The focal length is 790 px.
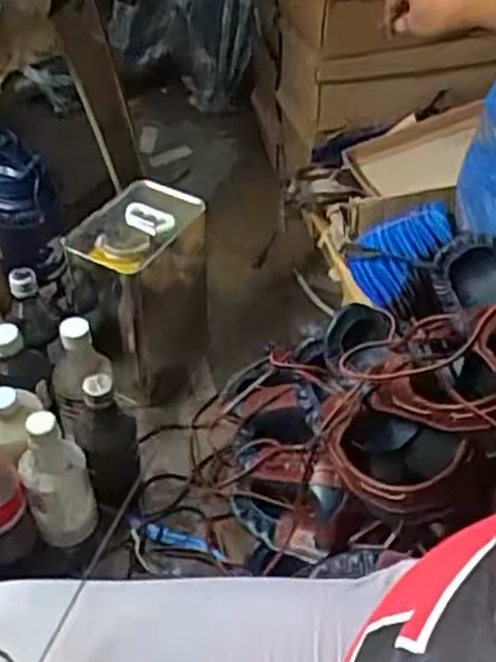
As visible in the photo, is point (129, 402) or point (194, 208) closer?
point (194, 208)

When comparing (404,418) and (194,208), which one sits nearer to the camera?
(404,418)

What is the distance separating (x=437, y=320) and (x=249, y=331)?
1.605 ft

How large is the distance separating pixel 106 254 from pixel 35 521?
300 millimetres

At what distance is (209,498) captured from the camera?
0.922 m

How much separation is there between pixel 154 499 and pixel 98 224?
328mm

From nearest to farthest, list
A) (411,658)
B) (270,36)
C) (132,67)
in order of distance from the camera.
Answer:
(411,658) < (270,36) < (132,67)

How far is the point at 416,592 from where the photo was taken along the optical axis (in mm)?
277

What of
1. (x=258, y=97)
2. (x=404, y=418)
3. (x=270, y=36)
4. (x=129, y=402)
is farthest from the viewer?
(x=258, y=97)

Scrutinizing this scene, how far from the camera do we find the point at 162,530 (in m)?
0.887

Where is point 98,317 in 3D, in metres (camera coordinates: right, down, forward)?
(-0.186, -0.017, 0.975)

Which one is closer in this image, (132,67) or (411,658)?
(411,658)

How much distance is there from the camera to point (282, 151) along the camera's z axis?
51.71 inches

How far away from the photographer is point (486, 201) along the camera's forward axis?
80.6 cm

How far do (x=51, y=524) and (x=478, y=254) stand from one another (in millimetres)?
512

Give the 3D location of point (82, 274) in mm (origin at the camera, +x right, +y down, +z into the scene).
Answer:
(-196, -66, 924)

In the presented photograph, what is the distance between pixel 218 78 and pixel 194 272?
597mm

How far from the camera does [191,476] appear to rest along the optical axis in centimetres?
93.5

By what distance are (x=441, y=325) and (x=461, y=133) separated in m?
0.510

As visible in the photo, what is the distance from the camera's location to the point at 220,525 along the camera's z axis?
2.963ft

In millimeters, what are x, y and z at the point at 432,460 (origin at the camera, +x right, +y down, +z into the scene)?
(173, 122, 744)

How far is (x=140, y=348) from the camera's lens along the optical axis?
1.014 metres

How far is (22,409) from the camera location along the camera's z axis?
0.827 m
